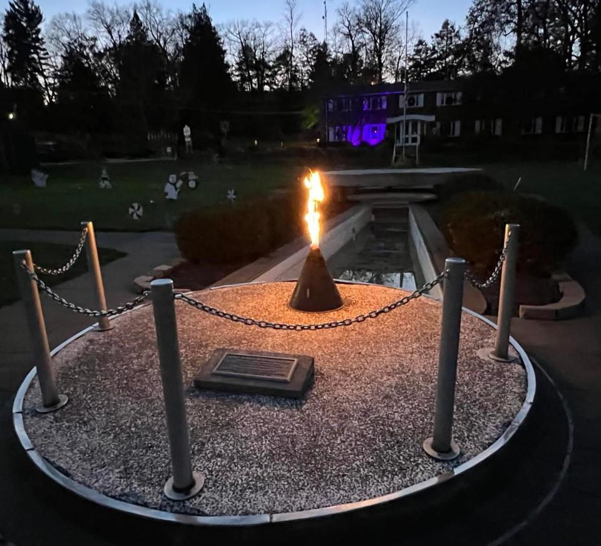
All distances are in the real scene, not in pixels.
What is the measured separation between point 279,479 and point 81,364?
235 cm

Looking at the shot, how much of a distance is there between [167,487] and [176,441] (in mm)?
358

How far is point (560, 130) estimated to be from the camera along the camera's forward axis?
1622 inches

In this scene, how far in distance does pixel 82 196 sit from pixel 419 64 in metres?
45.7

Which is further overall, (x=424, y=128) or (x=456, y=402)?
(x=424, y=128)

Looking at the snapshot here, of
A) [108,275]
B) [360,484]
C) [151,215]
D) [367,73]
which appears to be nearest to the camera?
[360,484]

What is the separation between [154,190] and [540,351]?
2119 centimetres

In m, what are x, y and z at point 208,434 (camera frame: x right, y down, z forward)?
(-0.60, 1.06, 3.13)

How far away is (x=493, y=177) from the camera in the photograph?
2267 cm

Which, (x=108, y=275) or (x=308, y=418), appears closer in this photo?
(x=308, y=418)

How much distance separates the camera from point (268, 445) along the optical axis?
2996mm

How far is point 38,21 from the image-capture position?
64.6 m

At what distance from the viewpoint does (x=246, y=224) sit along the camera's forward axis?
8.24 m

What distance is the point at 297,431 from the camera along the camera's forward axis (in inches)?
123

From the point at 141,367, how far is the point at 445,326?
2.67m

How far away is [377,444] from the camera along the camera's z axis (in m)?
2.98

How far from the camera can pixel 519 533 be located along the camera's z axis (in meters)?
2.43

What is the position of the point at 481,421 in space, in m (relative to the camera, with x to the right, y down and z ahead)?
(1.21, 0.99, 3.19)

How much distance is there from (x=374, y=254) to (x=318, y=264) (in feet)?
18.6

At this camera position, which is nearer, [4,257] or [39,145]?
[4,257]

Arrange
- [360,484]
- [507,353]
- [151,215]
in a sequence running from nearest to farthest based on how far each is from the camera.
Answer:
[360,484] < [507,353] < [151,215]

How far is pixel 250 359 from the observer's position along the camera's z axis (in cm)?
391

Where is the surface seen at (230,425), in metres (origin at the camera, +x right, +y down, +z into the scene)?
(-0.48, 1.03, 3.22)
